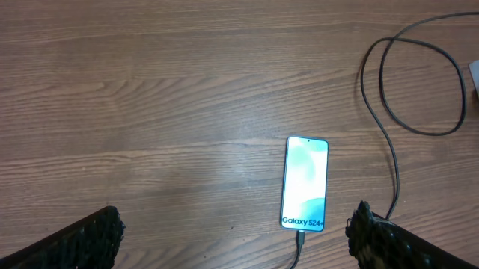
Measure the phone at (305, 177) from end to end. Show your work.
Real span ≈ 15.6 cm
Opposite edges: (301, 229), (309, 138)
Apparent span = √((309 − 301)² + (229 − 138)²) = 91 px
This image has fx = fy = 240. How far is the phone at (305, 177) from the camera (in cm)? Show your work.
Depth = focal length × real span / apparent span = 240 × 15.6 / 91 = 41.1 cm
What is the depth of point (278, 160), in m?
0.429
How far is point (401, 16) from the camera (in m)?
0.511
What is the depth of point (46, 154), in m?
0.390
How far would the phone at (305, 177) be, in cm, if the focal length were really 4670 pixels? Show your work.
Depth = focal length × real span / apparent span = 4670 × 15.6 / 91 = 800.6 cm
